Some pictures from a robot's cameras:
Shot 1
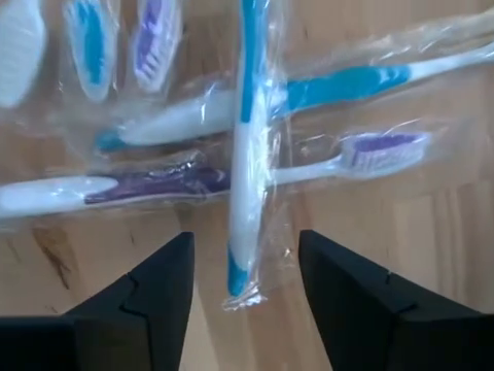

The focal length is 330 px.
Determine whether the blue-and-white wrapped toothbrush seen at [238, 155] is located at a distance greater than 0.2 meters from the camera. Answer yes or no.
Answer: No.
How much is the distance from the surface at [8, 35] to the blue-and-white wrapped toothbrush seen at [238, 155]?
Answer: It's about 0.078 meters.
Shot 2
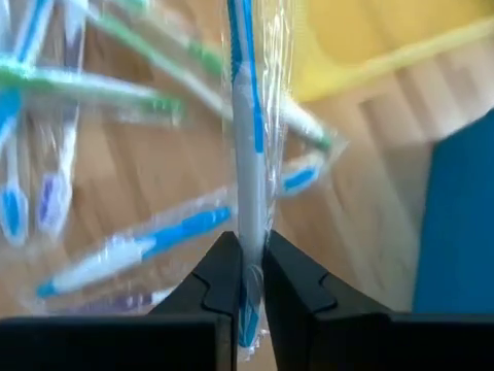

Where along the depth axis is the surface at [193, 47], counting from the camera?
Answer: Roughly 0.215 meters.
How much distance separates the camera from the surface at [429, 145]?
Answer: About 0.262 meters from the camera.
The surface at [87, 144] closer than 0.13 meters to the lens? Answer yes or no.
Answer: No.
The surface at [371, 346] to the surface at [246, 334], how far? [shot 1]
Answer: Estimated: 0.080 meters.
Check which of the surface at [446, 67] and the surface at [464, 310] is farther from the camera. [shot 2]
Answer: The surface at [446, 67].
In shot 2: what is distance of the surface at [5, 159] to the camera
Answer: I'd say 0.173 meters.
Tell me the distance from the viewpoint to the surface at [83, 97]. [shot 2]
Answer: I'd say 0.194 meters.
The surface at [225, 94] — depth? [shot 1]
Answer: 0.107 meters.
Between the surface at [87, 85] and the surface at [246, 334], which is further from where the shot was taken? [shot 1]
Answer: I'd go with the surface at [246, 334].
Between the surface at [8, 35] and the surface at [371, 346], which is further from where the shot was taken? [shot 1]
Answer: The surface at [8, 35], I'd say.
